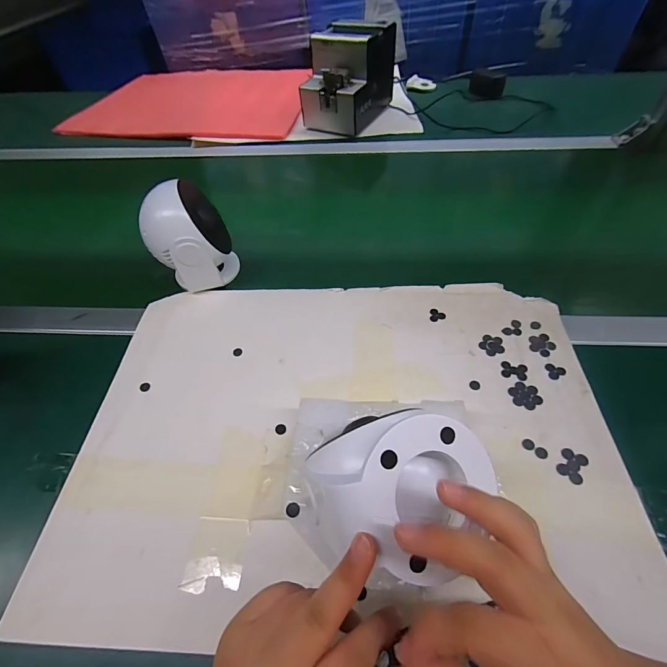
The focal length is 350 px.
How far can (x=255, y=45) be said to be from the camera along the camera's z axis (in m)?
0.941

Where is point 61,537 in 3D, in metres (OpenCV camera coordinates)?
(-0.229, 0.171, 0.293)

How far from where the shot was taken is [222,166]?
1133 millimetres

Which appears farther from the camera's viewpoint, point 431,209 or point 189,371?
point 431,209

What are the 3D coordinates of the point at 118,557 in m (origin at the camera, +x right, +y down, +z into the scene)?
(-0.176, 0.183, 0.285)

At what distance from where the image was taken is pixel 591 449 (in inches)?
12.15

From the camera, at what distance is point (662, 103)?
0.598m

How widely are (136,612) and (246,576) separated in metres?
0.085

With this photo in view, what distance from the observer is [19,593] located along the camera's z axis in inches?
10.74

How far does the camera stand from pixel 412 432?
0.639 ft

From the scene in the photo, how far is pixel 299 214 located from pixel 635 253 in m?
0.944

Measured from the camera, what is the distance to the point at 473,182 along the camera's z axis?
1035 millimetres

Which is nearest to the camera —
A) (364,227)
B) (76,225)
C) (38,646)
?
(38,646)

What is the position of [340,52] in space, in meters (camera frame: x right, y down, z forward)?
(0.012, -0.530, 0.658)

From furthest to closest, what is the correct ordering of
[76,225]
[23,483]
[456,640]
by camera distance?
[76,225]
[23,483]
[456,640]

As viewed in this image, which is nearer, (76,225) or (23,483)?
(23,483)

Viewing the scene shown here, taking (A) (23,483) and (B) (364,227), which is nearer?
(A) (23,483)

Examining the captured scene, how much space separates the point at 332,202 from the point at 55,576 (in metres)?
1.155

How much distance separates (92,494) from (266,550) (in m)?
0.169

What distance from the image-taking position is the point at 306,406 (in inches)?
12.31

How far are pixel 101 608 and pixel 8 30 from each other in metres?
2.792

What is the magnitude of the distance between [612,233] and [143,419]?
956 mm

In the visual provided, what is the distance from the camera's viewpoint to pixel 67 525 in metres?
0.298
